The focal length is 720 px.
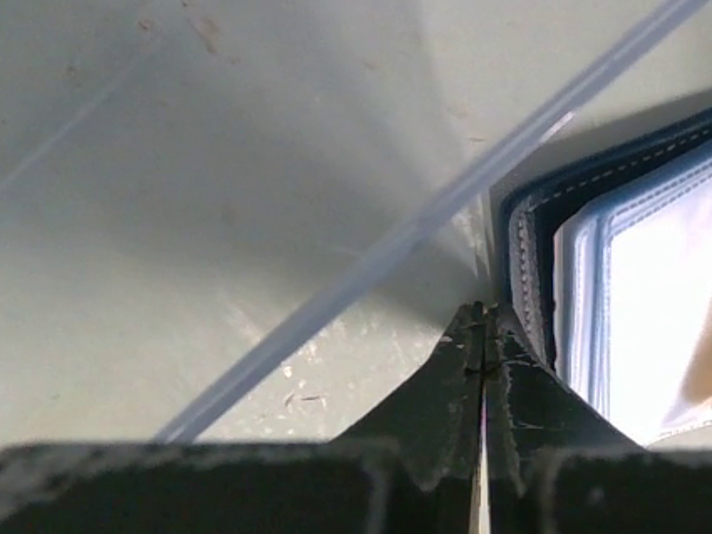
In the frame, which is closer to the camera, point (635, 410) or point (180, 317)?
point (180, 317)

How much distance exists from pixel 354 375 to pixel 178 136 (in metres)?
0.063

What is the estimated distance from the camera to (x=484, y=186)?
130 mm

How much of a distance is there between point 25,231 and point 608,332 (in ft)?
0.357

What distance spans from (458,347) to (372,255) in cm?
2.5

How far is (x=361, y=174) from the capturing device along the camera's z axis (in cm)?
12.0

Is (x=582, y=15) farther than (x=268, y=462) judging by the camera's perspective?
Yes

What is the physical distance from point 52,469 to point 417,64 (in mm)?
87

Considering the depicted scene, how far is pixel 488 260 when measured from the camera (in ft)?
0.465

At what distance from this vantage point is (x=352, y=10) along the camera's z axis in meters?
0.103

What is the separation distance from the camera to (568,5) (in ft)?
0.369

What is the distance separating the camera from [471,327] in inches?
5.06

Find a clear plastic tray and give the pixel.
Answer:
[649,41]

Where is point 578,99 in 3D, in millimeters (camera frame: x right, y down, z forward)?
(40, -30, 124)

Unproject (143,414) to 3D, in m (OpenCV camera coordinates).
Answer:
(-0.036, 0.026, 0.137)

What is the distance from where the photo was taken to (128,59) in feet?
0.323

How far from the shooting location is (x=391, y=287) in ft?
0.451

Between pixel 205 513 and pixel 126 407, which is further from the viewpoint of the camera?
pixel 126 407
